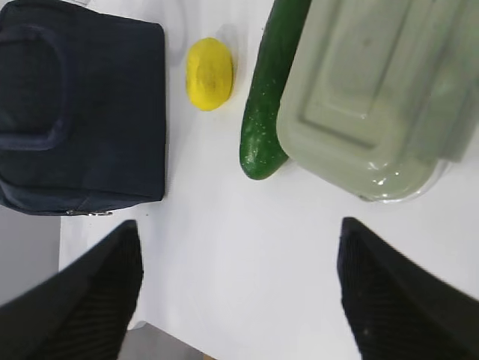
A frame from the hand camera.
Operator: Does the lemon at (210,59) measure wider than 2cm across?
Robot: yes
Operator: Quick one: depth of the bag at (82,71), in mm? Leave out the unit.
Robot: 392
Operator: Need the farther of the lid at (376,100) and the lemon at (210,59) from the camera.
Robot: lemon
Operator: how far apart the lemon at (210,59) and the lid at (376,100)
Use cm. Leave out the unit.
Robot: 20
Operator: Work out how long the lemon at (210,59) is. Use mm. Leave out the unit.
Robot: 68
